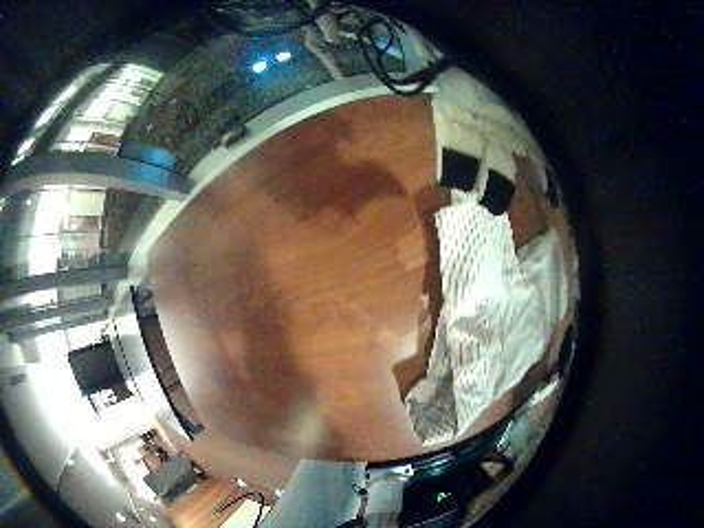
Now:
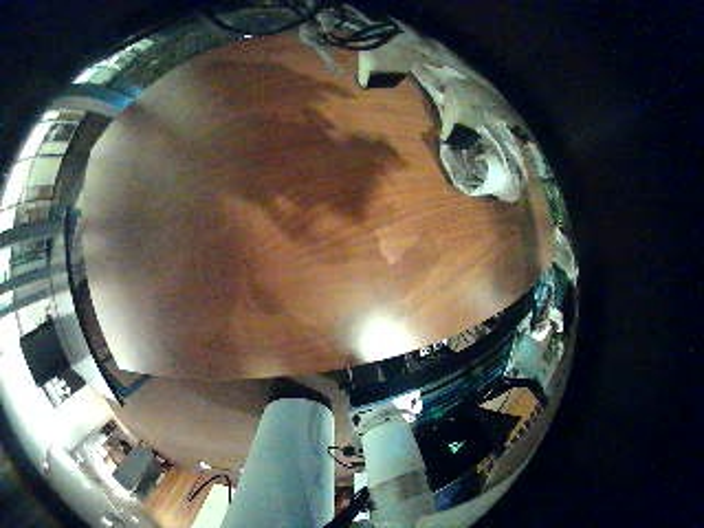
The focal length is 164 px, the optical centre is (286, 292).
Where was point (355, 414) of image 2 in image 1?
[367, 472]
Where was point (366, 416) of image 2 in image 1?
[374, 475]
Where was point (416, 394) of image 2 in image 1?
[409, 466]
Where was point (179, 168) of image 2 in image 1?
[259, 363]
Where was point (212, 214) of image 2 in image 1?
[287, 399]
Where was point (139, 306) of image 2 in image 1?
[236, 416]
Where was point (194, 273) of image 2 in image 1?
[278, 418]
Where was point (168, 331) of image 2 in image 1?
[258, 432]
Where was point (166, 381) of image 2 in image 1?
[220, 409]
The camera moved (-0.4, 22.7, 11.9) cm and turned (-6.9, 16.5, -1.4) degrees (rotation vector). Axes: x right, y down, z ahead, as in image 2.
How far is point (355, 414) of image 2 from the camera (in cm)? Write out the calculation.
Same point in image 1: (367, 472)
Lens distortion: too large to triangulate
Depth ≈ 22.2 cm
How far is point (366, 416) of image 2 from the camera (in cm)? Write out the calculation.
Same point in image 1: (374, 475)
Lens distortion: too large to triangulate
Depth ≈ 21.8 cm
